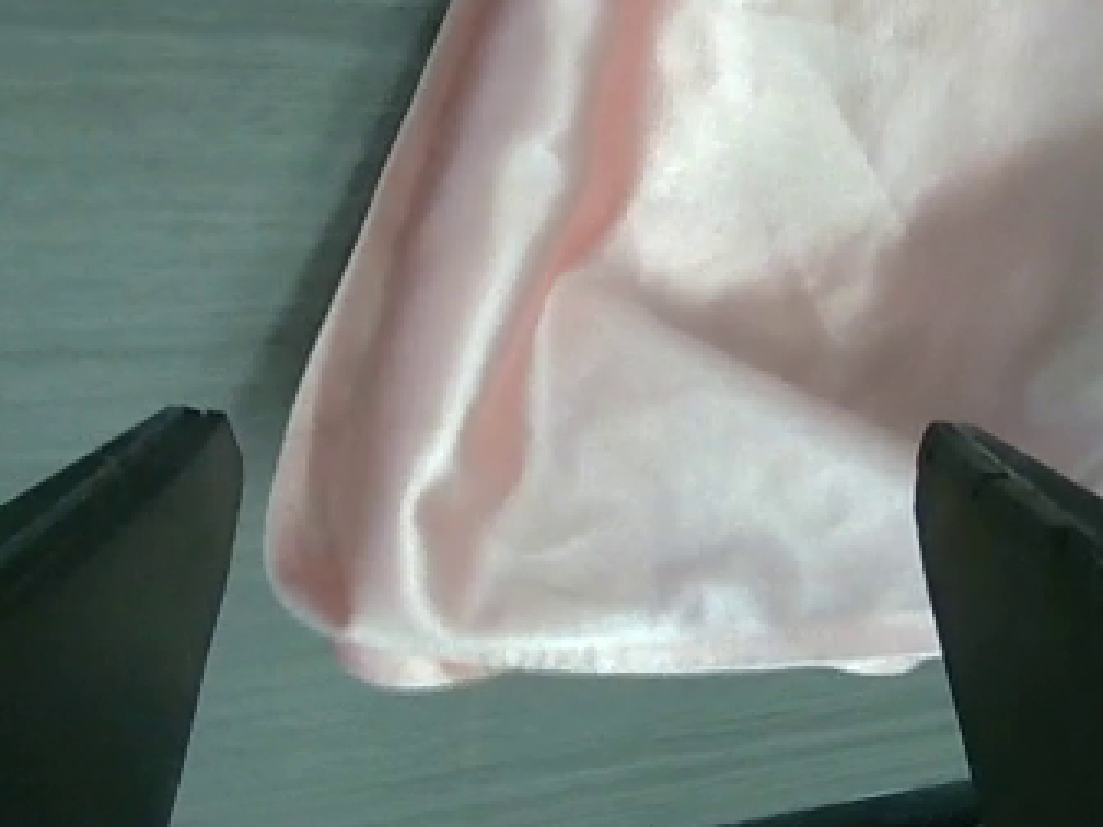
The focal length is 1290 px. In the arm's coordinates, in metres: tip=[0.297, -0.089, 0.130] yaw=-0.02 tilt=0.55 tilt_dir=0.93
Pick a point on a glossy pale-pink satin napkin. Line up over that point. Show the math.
Glossy pale-pink satin napkin: at (920, 41)
Where the gripper would land: (374, 132)
Offset right in the picture ≈ 0.119 m
Offset up in the picture ≈ 0.008 m
Picture right, in the arm's axes = (cos(yaw), sin(yaw)) = (cos(-0.02), sin(-0.02)) = (1.000, -0.020)
Picture up, in the arm's axes = (-sin(yaw), cos(yaw)) = (0.020, 1.000)
Move = offset right * picture right + offset up * picture up = 0.119 * (1.000, -0.020) + 0.008 * (0.020, 1.000) = (0.119, 0.006) m
Target = tip + move = (0.297, -0.089) + (0.119, 0.006) = (0.416, -0.083) m
Length of the move = sqrt(0.119^2 + 0.006^2) = 0.119 m
Lined up before moving (within 0.02 m)? 0.119 >= 0.02, so no
